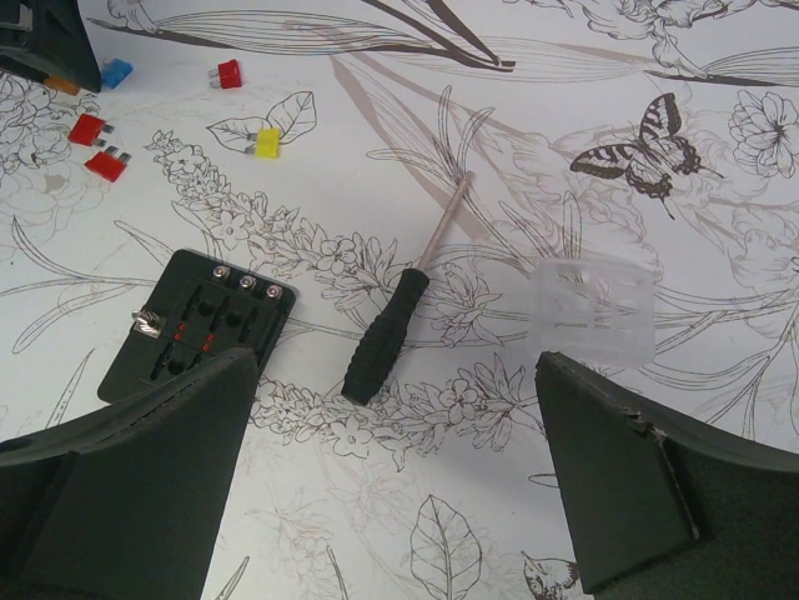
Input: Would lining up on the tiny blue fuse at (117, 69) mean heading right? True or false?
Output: False.
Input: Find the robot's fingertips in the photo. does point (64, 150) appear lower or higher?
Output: Higher.
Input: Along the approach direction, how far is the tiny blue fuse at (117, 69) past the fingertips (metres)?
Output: 0.220 m.
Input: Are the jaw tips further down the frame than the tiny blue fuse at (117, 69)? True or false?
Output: True.
